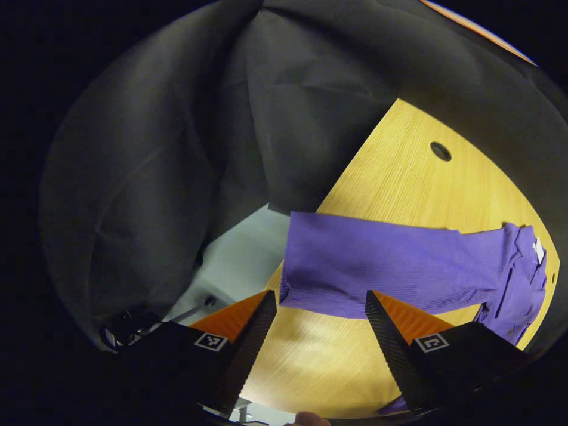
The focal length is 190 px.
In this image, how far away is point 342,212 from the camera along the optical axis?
0.220 meters

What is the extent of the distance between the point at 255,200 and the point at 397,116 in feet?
2.429

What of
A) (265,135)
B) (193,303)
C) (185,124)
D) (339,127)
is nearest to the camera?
(185,124)

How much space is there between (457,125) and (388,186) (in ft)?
1.202

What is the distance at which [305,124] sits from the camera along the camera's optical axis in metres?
0.537

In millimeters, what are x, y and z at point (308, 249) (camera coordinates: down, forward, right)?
(45, 200, 26)

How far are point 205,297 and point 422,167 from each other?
104.1 cm

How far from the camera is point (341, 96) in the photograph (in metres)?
0.426

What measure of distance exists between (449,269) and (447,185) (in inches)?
6.56

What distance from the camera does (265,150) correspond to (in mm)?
684

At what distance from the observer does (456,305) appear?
0.501 feet

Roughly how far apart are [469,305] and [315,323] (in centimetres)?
24.0

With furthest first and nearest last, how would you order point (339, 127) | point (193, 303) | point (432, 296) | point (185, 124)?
point (193, 303), point (339, 127), point (185, 124), point (432, 296)

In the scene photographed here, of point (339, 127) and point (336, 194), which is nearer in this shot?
point (336, 194)

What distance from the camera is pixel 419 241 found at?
7.81 inches

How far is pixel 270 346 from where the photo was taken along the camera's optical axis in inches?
6.28

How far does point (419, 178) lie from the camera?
0.786 feet

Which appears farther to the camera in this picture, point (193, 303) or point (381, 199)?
point (193, 303)

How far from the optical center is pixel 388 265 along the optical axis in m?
0.190

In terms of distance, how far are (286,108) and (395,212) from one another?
49.7 centimetres

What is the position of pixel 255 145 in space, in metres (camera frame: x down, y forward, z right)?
(-0.282, 0.665, -0.116)

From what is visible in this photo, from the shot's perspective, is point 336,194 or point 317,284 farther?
point 336,194

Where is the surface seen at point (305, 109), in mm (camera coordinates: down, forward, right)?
(-354, 495, 48)
